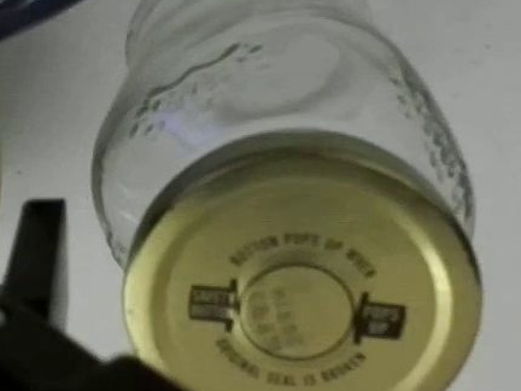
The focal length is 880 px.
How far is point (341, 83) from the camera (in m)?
0.18
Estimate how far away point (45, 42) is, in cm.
32.4
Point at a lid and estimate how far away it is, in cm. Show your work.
Pixel: (304, 296)
Opposite edges: (126, 289), (477, 272)
Apparent span = sqrt((477 - 126)^2 + (289 - 272)^2) = 351 px
Real span ≈ 6.2 cm
Depth = focal length * real span / apparent span = 880 * 6.2 / 351 = 15.5 cm
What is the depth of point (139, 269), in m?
0.16
